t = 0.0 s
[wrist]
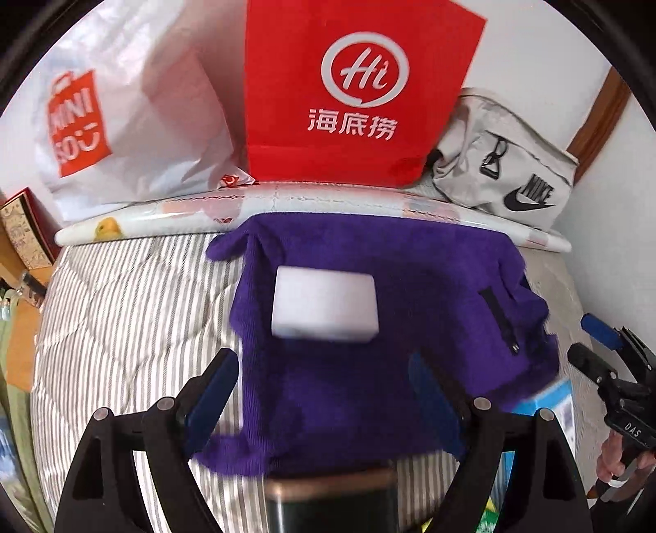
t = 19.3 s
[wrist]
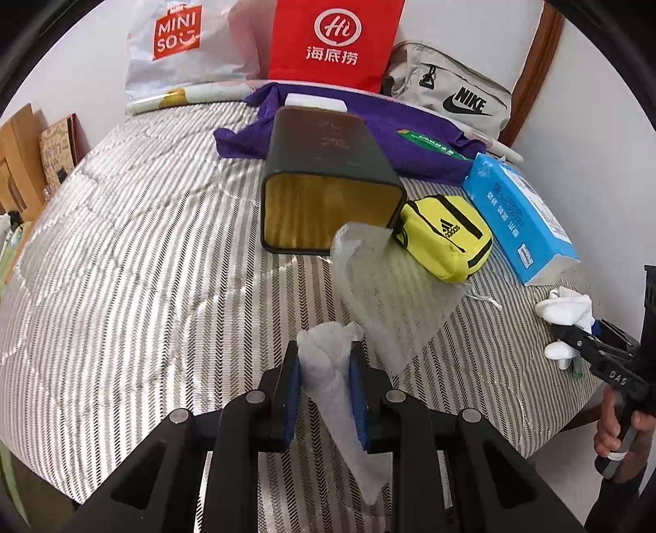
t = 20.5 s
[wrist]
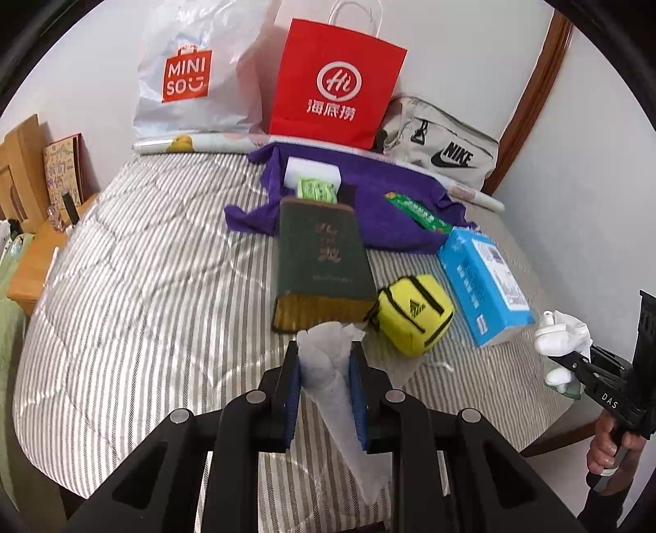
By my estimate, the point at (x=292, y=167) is 33.0 cm from the camera.
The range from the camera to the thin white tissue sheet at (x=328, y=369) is 11.2 cm.
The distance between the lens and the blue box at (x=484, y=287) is 25.6 cm.
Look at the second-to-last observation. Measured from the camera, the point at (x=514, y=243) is 20.2 cm away.
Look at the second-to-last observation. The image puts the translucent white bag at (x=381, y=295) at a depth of 16.0 cm.
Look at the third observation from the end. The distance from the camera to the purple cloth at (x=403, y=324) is 22.5 cm.
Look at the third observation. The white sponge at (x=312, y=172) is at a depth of 33.3 cm.
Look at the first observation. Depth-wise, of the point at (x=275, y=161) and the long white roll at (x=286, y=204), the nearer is the long white roll at (x=286, y=204).
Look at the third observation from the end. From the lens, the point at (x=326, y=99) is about 19.9 cm away.
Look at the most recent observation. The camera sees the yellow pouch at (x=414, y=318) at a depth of 24.5 cm.
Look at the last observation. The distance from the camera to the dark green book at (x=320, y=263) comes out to 19.3 cm.
